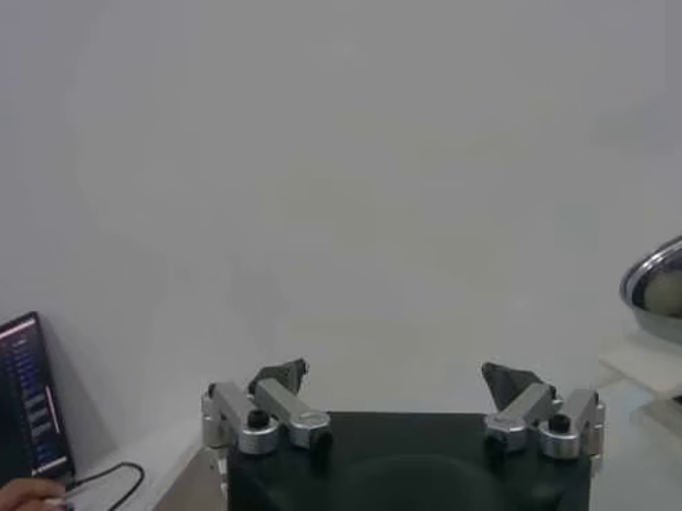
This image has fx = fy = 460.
Q: Checking: how far is the surface at column 388, row 252 from my camera right now?
A: 0.675 m
Q: Say the depth of the surface at column 560, row 328.
A: 0.653 m
Q: The surface at column 67, row 113 — depth?
A: 0.709 m
Q: The surface at column 321, row 361 is how far from the camera?
A: 0.706 m
Q: I'm wondering how far the surface at column 560, row 328 is from the surface at column 388, row 252.
A: 0.280 m
Q: What is the direct line distance between the surface at column 321, row 361 and the surface at column 67, row 113?
A: 0.528 m
Q: The surface at column 104, row 451 is how far from the surface at column 314, row 278?
A: 0.451 m
Q: How far does the surface at column 314, row 278 lie from the point of view of this shot?
A: 0.693 m
